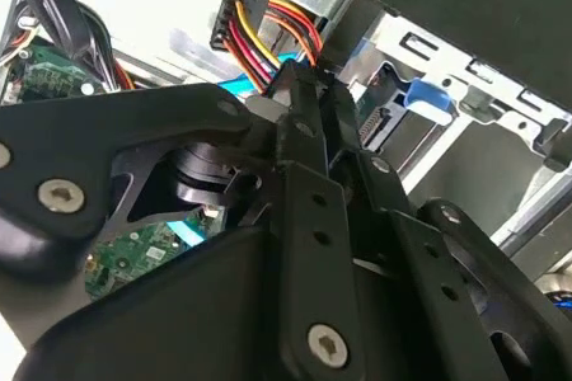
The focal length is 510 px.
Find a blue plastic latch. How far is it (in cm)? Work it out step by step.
Pixel: (426, 100)
Edges: (409, 91), (449, 112)
Span in pixels = √((449 − 409)² + (112 − 91)²) = 45 px
Real span ≈ 1.6 cm
Distance = focal length × real span ÷ span in pixels = 510 × 1.6 ÷ 45 = 18.1 cm
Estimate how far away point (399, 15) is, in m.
0.149
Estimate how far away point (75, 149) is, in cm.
7.9
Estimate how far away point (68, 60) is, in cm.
31.8
